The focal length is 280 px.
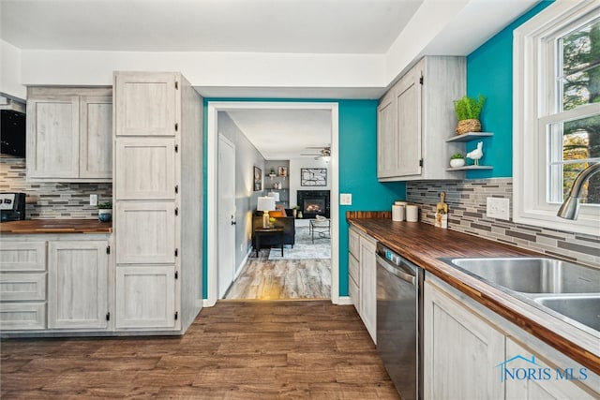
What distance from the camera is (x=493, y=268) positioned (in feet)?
4.33

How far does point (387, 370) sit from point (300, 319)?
3.37ft

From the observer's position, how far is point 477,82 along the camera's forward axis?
194 cm

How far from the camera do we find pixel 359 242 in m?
2.46

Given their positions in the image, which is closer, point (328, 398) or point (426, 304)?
point (426, 304)

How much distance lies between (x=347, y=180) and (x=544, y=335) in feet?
7.79

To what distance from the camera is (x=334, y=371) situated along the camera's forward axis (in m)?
1.89

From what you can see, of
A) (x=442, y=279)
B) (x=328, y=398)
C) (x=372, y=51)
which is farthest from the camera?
(x=372, y=51)

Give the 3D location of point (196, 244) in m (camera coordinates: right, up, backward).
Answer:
(-1.00, -0.43, -2.68)

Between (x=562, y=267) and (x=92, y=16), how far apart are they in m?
3.28

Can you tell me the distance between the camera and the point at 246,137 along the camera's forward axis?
17.6ft

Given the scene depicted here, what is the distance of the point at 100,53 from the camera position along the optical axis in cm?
253

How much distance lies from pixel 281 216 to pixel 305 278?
2219 millimetres

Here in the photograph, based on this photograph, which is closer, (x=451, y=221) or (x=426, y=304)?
(x=426, y=304)

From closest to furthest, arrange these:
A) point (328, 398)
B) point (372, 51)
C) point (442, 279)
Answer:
point (442, 279) → point (328, 398) → point (372, 51)

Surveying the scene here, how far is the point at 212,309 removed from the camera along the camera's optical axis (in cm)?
283

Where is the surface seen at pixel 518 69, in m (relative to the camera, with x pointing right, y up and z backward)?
(1.22, 0.73, -1.55)

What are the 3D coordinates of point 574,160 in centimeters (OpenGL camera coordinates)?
(131, 19, -132)

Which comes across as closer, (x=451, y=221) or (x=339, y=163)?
(x=451, y=221)

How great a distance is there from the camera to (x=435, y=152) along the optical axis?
2045 millimetres

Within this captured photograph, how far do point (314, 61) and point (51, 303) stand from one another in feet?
10.0

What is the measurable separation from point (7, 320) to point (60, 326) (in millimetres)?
400

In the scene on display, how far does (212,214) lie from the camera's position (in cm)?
290
